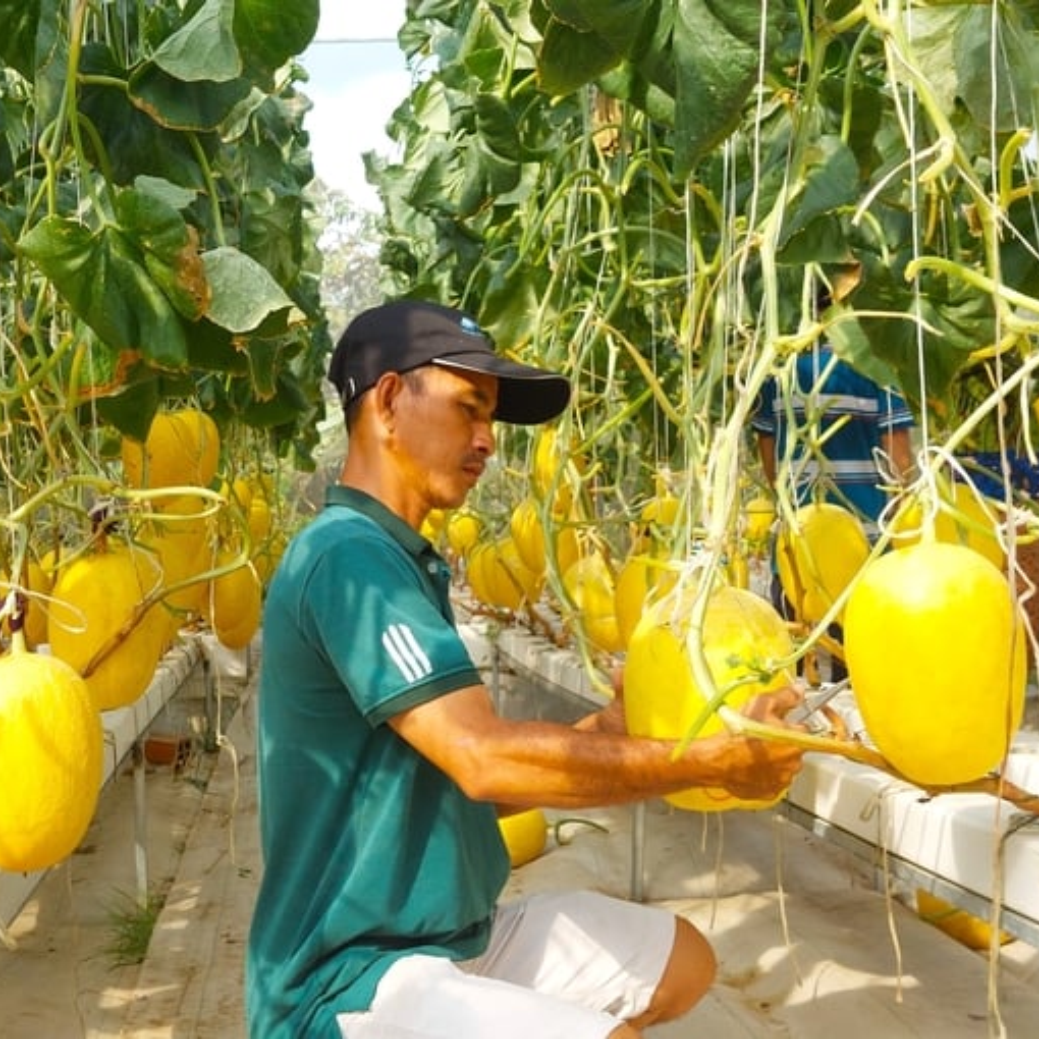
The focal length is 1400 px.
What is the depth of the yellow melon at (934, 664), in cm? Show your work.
Endpoints: (937, 541), (937, 787)
Physical size ≈ 17.5 cm
Size in the image = 787 - 541 = 246 px
Distance = focal length · physical size / size in the image = 1400 · 17.5 / 246 = 99.6 cm
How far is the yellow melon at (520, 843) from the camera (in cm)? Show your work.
Endpoints: (516, 812), (532, 862)
Physical size ≈ 14.2 cm
Size in the image = √((532 - 516)² + (862 - 812)²) = 52 px
Distance = focal length · physical size / size in the image = 1400 · 14.2 / 52 = 382.3 cm
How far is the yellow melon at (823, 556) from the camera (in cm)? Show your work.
Endpoints: (857, 517), (790, 606)
Physical size ≈ 14.9 cm
Size in the image = √((857 - 790)² + (606 - 517)²) = 111 px
Distance = focal length · physical size / size in the image = 1400 · 14.9 / 111 = 187.9 cm
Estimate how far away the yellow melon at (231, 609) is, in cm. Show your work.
Endpoints: (239, 556), (232, 651)
Physical size ≈ 26.2 cm
Size in the image = √((239 - 232)² + (651 - 556)²) = 95 px
Distance = focal length · physical size / size in the image = 1400 · 26.2 / 95 = 386.1 cm
